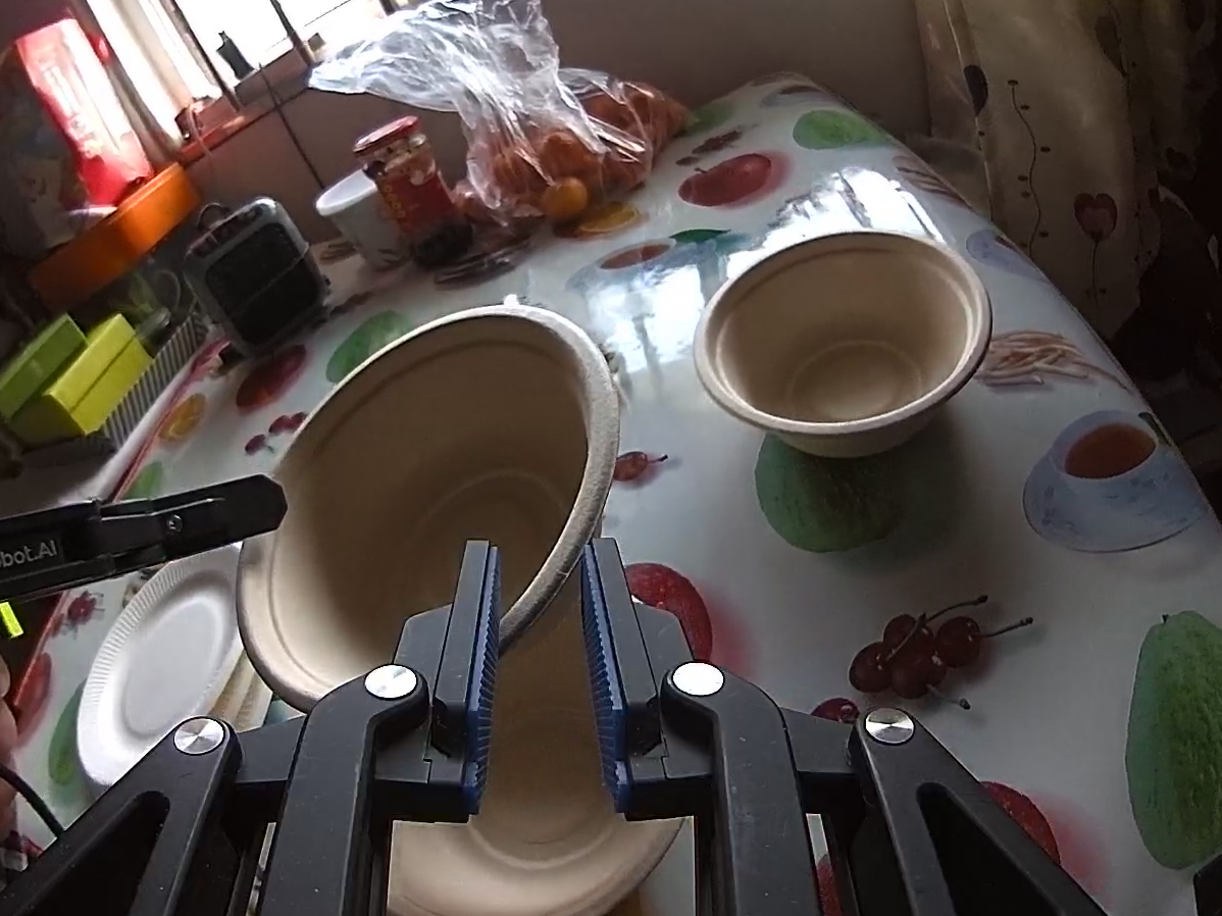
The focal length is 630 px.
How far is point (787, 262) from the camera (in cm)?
28.3
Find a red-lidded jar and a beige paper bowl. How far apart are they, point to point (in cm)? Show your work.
Red-lidded jar: at (399, 161), depth ≈ 51.1 cm
Beige paper bowl: at (484, 423), depth ≈ 20.5 cm
Offset in the image plane ≈ 23.4 cm
Depth offset = 51.1 - 20.5 = 30.6 cm
Distance = √(offset in the image plane² + depth offset²) = √(23.4² + 30.6²) = 38.5 cm
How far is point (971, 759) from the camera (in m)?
0.13
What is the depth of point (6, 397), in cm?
55.8
